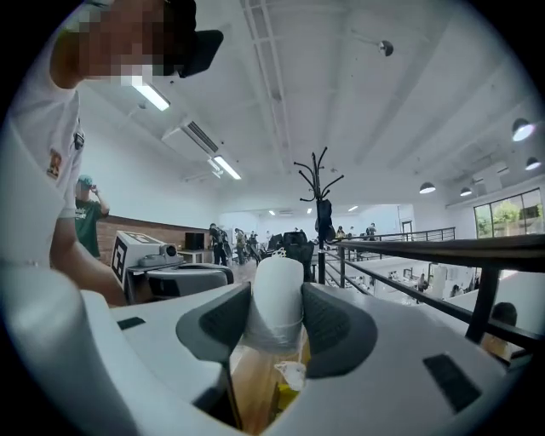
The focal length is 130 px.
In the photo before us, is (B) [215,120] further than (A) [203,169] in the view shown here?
No

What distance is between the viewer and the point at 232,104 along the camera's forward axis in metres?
2.112

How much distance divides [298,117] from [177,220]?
4542 mm

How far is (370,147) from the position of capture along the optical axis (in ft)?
10.953

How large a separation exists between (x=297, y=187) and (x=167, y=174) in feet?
14.794

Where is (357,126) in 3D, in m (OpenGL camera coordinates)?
(2.305, 2.581, -2.678)

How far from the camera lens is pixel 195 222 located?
433.3 cm

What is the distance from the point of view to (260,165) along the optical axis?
4.499 meters

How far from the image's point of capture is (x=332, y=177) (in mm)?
4524

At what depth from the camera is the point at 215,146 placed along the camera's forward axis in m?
2.548

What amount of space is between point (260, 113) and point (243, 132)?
71.8 centimetres

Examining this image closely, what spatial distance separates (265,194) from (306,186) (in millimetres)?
1657

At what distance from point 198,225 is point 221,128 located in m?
3.425

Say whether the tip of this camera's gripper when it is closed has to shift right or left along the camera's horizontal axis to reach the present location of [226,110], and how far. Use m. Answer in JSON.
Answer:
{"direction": "left", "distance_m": 1.016}

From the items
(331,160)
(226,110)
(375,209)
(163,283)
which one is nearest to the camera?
(163,283)

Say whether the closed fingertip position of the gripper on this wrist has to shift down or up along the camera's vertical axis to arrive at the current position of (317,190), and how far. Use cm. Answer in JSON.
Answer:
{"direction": "up", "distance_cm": 28.0}

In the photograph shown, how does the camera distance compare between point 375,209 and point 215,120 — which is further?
point 375,209

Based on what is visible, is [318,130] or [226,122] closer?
[226,122]

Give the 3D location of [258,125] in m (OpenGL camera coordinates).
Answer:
(-0.353, 2.370, -2.767)

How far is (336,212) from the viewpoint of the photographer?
212.47 inches

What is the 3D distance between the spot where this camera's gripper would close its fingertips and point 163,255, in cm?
17.6

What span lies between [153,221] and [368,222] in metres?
7.997

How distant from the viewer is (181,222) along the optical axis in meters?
3.749

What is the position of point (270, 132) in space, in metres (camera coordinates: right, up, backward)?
(-0.057, 2.209, -2.845)

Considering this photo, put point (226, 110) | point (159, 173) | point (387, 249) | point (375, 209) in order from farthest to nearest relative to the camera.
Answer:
point (375, 209), point (159, 173), point (226, 110), point (387, 249)

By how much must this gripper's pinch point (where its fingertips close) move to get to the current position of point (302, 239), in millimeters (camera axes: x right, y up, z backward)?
(450, -224, -1756)

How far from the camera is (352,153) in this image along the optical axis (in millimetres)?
3817
